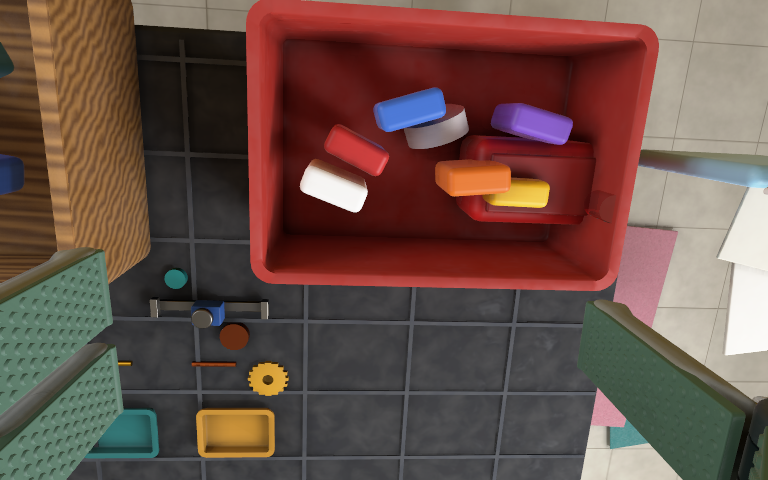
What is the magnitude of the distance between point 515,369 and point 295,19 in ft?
2.457

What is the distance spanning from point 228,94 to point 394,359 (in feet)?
1.861

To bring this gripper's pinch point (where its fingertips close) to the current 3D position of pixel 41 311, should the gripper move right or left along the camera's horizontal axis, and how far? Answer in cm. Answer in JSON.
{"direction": "left", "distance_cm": 8.0}

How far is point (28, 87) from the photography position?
2.516 ft

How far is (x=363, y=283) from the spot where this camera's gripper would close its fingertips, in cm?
50.0

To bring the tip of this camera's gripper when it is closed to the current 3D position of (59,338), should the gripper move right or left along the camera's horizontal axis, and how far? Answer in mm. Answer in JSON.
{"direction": "left", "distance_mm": 81}

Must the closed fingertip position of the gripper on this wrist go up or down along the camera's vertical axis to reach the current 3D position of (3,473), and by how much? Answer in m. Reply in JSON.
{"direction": "down", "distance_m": 0.023}

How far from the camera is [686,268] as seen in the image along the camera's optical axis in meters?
1.744

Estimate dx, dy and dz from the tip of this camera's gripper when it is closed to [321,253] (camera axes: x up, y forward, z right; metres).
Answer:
(0.012, 0.581, -0.087)

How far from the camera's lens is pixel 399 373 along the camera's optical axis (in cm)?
95.8

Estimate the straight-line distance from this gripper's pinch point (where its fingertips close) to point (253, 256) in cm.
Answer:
50.6

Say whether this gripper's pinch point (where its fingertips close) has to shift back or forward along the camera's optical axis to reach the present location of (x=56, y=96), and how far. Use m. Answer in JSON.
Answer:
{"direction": "forward", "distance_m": 0.373}

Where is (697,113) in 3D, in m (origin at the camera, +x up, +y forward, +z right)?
(0.416, 1.602, 1.031)

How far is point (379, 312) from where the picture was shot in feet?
3.025

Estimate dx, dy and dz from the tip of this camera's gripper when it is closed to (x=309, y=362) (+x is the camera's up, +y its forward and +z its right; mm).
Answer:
(-203, 766, -133)

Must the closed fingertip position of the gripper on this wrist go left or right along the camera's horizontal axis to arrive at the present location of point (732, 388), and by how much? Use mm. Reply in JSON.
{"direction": "right", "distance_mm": 96}

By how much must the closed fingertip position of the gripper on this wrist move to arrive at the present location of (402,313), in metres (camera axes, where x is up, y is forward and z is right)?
(-0.107, 0.754, 0.045)

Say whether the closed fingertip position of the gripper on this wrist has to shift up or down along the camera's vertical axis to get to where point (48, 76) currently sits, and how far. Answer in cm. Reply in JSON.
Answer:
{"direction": "up", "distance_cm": 21.4}

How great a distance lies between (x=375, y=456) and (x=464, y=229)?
504 millimetres

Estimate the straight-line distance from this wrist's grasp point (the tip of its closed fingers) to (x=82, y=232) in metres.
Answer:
0.593
